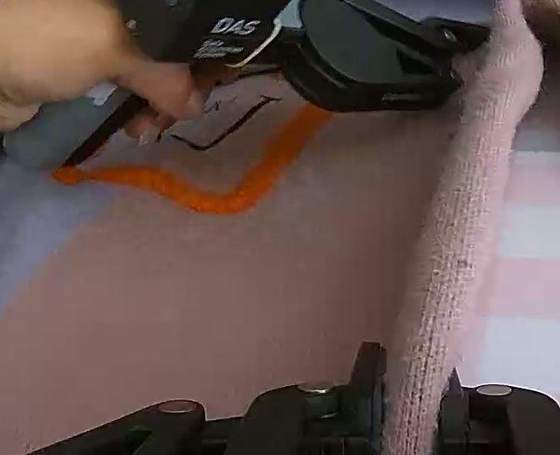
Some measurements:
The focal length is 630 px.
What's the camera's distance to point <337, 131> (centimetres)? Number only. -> 26.2
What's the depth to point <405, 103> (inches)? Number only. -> 9.5
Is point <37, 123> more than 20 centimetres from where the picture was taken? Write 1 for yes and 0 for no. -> 1
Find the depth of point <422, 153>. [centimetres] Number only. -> 23.3
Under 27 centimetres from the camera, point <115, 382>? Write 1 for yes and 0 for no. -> 1
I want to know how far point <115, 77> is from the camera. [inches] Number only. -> 8.9
